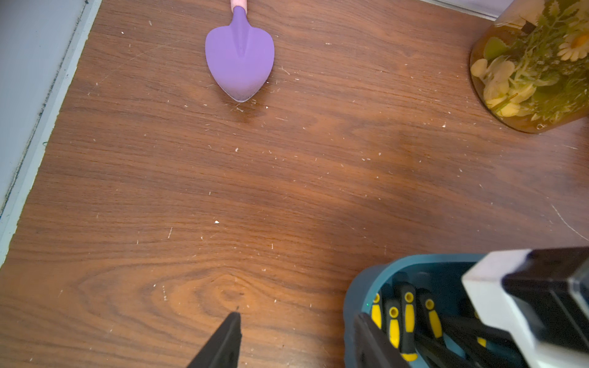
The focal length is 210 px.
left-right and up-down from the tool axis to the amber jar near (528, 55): Right 9.5 inches, up 4.6 inches
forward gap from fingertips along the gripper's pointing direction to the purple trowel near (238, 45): 8.3 inches
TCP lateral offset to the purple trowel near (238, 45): Left 2.4 inches
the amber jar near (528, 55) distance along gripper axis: 7.5 inches
